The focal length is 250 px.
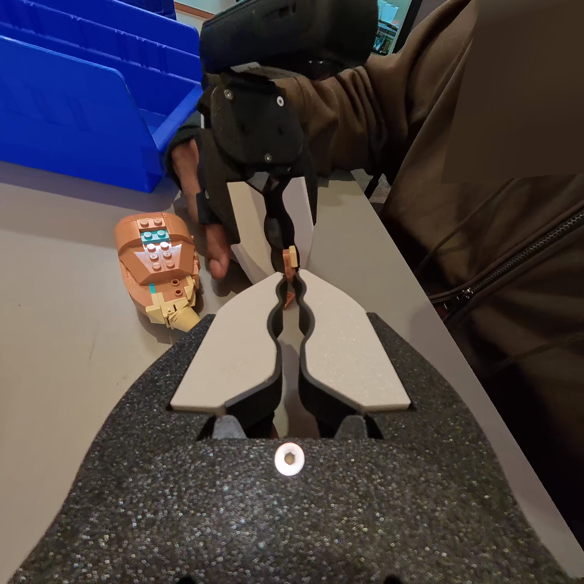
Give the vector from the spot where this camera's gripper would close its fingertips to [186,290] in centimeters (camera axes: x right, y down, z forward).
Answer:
(-6.9, 0.8, 1.8)

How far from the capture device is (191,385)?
6.9 centimetres

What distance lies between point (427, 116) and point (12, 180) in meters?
0.440

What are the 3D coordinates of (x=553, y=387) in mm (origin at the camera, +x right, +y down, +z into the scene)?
(193, 71, 181)

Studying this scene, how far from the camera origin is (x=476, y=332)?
0.233m

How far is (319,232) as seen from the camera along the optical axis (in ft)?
0.942

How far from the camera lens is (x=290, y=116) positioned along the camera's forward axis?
0.183 m

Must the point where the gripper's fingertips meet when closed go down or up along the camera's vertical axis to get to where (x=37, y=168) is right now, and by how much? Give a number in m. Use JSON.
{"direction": "up", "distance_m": 0.109}

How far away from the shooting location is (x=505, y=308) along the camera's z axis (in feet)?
0.689

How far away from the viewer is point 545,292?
0.608 feet

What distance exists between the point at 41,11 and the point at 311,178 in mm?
387

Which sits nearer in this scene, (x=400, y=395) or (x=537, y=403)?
(x=400, y=395)

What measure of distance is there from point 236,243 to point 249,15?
4.54 inches

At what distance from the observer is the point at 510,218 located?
21.0 centimetres

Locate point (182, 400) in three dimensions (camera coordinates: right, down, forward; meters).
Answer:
(-0.029, 0.029, 0.065)

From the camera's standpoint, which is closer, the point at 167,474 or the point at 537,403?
the point at 167,474

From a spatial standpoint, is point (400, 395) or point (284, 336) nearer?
point (400, 395)

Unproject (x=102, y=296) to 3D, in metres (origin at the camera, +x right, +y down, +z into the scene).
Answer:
(-0.138, 0.003, 0.177)

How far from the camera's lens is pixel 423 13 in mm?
640

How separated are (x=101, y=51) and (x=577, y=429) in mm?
608

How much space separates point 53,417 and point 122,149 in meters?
0.210

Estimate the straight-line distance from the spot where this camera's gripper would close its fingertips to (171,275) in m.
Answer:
0.080

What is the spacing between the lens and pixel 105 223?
0.713ft

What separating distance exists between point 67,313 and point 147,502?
0.573ft

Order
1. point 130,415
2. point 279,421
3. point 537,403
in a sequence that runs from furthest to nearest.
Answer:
1. point 537,403
2. point 279,421
3. point 130,415

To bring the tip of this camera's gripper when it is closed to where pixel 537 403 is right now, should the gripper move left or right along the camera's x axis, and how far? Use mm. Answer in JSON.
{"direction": "right", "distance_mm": 192}

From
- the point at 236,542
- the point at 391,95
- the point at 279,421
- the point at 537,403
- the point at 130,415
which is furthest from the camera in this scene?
the point at 391,95
